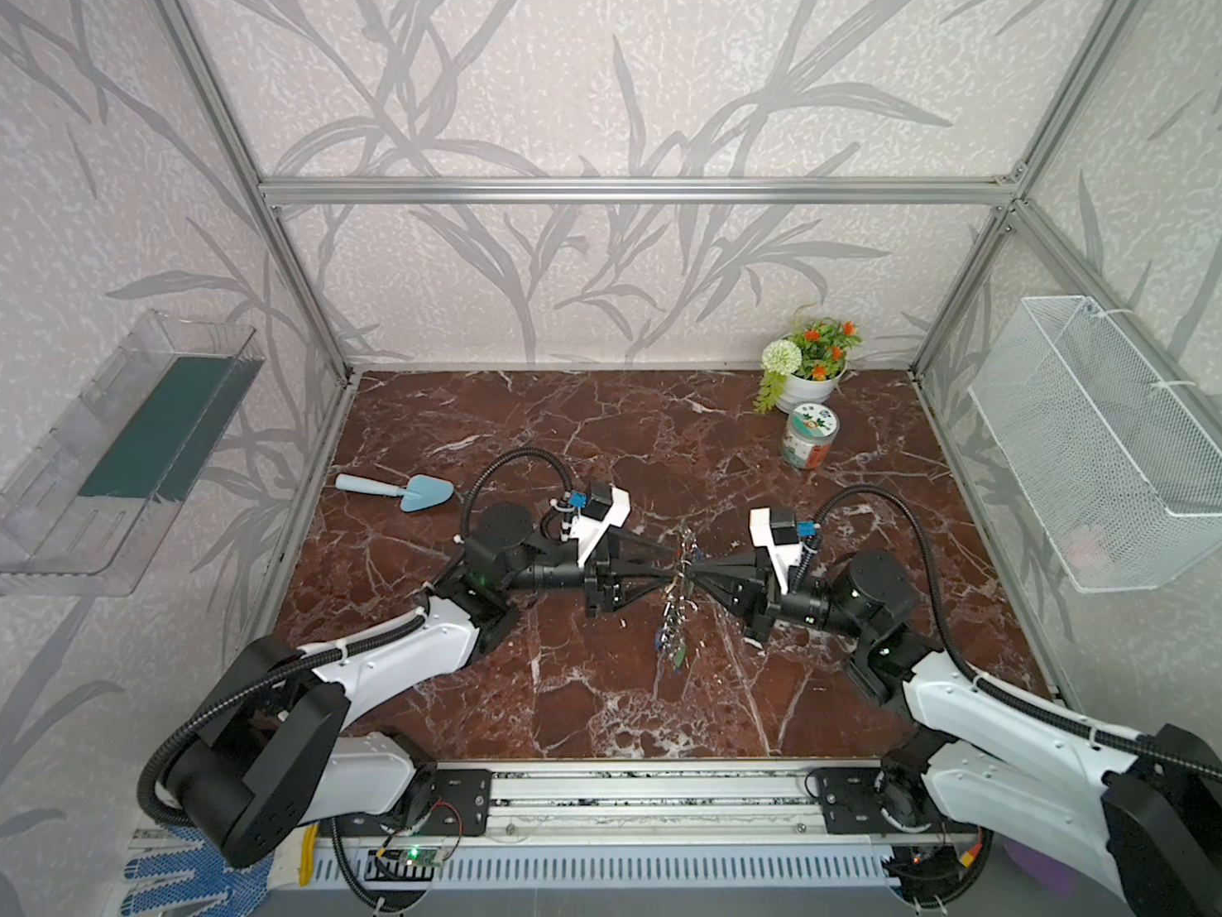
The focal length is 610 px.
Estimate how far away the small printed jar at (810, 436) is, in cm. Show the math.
Edge pixels: (803, 470), (818, 402)
Physical size ≈ 12.1 cm
Size in the image = √((818 − 803)² + (470 − 402)²) = 70 px
Depth = focal length × physical size / size in the image = 610 × 12.1 / 70 = 105.4 cm
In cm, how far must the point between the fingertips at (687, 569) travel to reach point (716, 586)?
3.8
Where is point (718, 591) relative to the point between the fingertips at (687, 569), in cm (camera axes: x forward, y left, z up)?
-0.4, -3.6, -2.4
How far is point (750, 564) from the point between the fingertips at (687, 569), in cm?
7.3
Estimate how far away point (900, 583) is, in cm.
60.1
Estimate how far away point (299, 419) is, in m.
1.138
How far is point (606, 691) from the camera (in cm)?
84.0
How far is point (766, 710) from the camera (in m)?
0.826
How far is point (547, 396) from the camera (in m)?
1.196
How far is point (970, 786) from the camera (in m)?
0.592
